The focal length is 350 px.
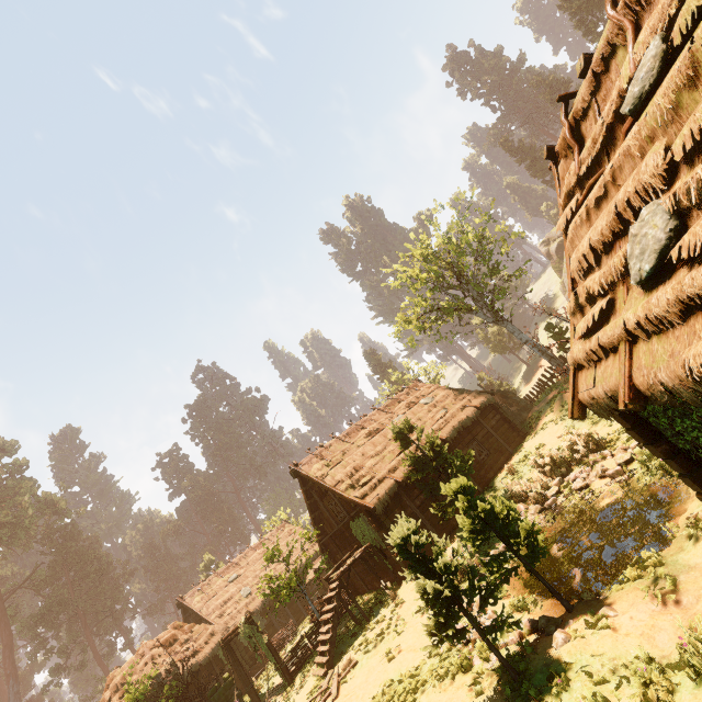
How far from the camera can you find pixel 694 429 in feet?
17.7

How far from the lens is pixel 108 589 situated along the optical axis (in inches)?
1973

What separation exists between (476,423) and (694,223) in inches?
766

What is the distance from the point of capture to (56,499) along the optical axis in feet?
172

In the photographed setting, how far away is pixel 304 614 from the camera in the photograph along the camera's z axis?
29844 mm

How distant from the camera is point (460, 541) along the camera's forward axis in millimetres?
15758

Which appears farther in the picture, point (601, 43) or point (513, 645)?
point (513, 645)

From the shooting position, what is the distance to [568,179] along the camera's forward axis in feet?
25.1

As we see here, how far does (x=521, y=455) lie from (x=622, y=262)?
16406 mm

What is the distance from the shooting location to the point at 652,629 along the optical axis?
6336mm

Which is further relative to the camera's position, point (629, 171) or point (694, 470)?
point (694, 470)

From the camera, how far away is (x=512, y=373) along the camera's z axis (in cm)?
7312

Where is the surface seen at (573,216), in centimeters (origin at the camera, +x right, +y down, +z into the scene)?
(498, -301, 786)

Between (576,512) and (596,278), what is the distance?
10517 millimetres

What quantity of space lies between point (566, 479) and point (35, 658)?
66586 mm

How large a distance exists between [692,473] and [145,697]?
89.6 ft

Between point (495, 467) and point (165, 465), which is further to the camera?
point (165, 465)

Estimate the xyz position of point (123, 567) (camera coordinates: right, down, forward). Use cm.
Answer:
(-3874, 3688, 5975)

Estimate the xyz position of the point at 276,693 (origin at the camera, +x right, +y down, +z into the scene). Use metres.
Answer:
(-3.62, 16.75, 17.16)

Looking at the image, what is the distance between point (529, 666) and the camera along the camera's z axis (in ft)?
23.5

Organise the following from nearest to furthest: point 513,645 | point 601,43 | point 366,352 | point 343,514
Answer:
point 601,43, point 513,645, point 343,514, point 366,352

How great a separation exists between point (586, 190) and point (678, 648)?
25.1ft

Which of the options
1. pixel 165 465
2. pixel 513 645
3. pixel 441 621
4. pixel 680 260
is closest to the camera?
pixel 680 260
